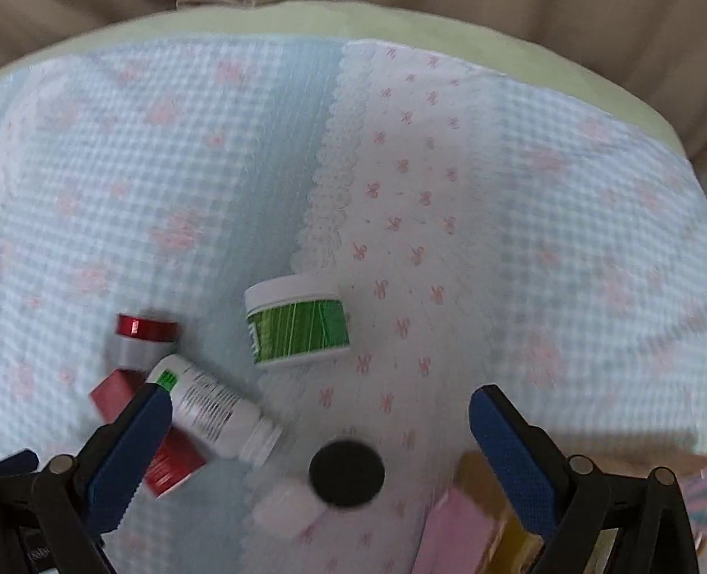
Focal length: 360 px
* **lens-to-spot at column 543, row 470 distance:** 6.7 cm
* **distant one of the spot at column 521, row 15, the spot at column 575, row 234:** The spot at column 521, row 15
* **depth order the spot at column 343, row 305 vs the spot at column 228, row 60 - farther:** The spot at column 228, row 60
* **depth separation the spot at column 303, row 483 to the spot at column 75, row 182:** 5.0 cm
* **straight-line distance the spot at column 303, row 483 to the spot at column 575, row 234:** 33.6 cm
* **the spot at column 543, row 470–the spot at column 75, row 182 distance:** 45.8 cm
